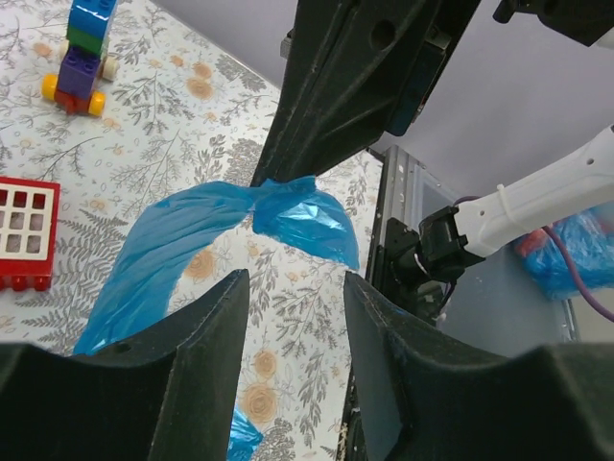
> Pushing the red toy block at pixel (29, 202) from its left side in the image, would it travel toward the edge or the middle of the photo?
The middle.
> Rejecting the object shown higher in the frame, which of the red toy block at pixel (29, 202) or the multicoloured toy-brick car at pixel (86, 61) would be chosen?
The red toy block.
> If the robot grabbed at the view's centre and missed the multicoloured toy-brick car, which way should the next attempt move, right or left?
Left.
